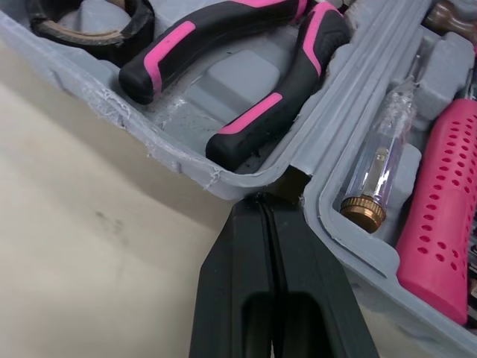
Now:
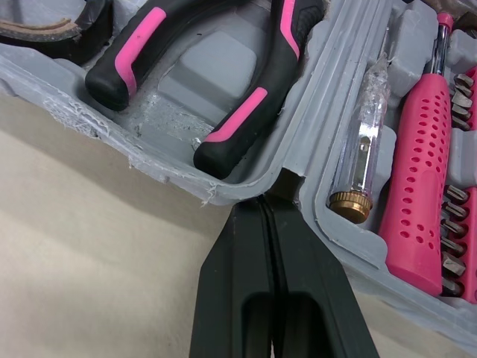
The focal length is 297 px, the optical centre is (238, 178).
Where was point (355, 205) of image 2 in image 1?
moved
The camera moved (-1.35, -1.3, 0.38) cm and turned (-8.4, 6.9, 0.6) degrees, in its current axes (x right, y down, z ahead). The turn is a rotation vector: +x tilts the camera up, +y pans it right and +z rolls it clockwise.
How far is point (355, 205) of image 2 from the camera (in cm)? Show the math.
Match in image 1: it moved, so can't triangulate
Depth ≈ 9.0 cm
